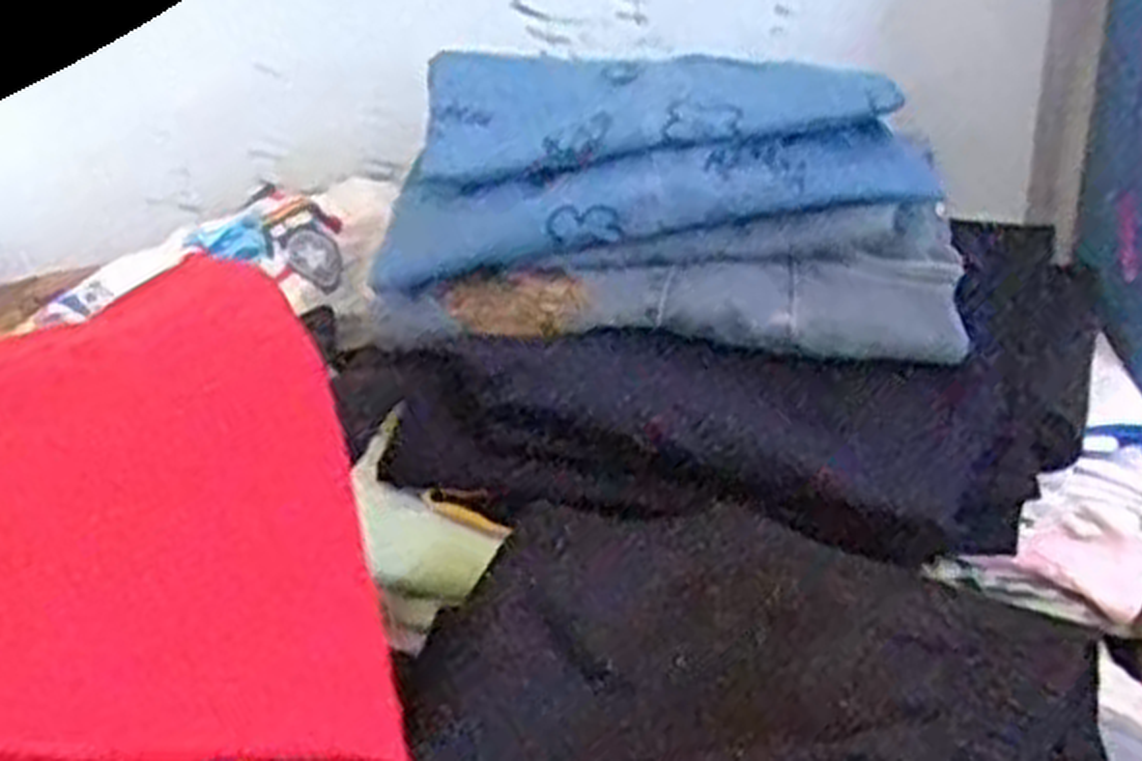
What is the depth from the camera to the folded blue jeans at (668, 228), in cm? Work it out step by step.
Edge pixels: (379, 243), (963, 262)
Real size across the view ≈ 30.0 cm
Size in the image = √((963 − 379)² + (262 − 243)²) = 584 px
Focal length ≈ 1340 px
Distance from the camera = focal length × real size / size in the image = 1340 × 30.0 / 584 = 68.8 cm
